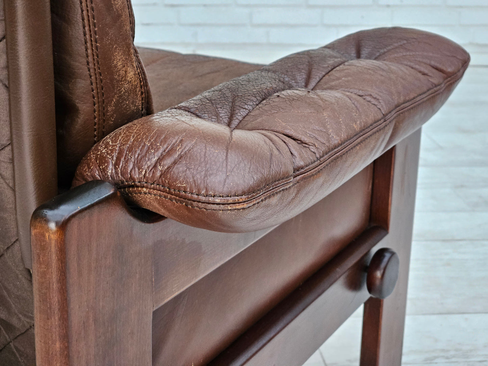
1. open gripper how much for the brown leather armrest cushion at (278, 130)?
0.12 m
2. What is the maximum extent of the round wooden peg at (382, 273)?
0.06 m
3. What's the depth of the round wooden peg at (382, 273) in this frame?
0.95 m
